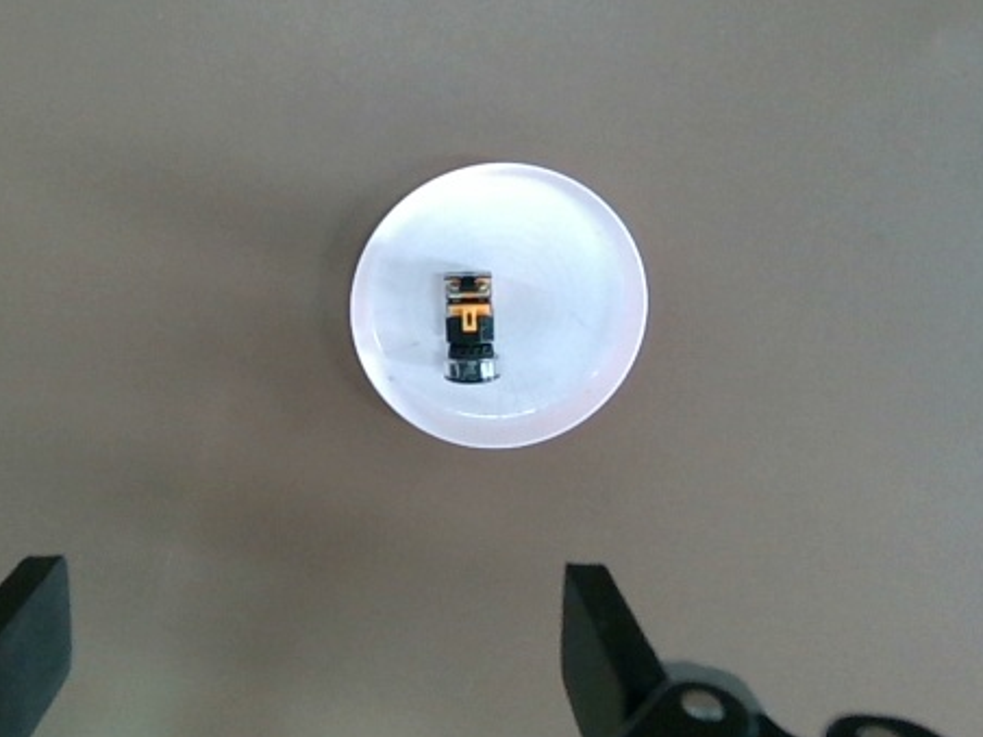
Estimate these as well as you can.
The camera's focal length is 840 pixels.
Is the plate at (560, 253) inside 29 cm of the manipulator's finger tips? No.
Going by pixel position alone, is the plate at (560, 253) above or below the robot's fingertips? Above.
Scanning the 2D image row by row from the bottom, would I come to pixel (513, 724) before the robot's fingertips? Yes.
